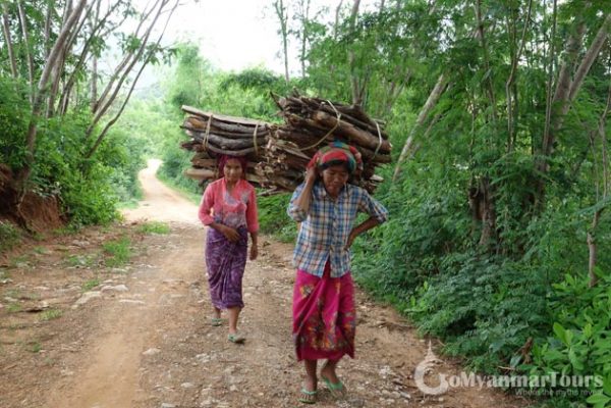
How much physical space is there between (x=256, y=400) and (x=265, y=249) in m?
5.96

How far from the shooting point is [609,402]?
118 inches

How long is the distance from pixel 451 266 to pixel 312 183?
2.77 meters

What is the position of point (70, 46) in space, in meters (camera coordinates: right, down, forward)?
(-4.48, -3.01, 9.02)

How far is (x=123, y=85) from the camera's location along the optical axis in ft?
40.1

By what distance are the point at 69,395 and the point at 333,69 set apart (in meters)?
9.33

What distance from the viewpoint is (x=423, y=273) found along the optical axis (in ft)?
19.0

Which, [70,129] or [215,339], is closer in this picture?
[215,339]

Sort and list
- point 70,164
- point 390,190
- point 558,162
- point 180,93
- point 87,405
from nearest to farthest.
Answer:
point 87,405 < point 558,162 < point 390,190 < point 70,164 < point 180,93

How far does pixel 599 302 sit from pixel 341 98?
29.1 ft

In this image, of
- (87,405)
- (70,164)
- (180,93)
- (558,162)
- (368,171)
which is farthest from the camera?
(180,93)

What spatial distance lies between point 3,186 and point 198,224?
21.1 ft

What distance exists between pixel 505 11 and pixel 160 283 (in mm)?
5099

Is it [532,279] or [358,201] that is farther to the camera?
[532,279]

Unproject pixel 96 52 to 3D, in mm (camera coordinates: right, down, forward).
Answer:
(-4396, -3177, 9922)

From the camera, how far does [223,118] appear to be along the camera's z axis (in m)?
4.71

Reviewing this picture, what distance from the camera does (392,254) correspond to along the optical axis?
6180 mm

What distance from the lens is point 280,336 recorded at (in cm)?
451

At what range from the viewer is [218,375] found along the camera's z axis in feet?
11.7

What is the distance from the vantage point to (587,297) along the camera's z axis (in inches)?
148

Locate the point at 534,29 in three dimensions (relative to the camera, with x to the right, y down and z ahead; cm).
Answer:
(230, -176, 476)

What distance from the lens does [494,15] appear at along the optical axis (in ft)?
15.4

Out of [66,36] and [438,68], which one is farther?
[66,36]
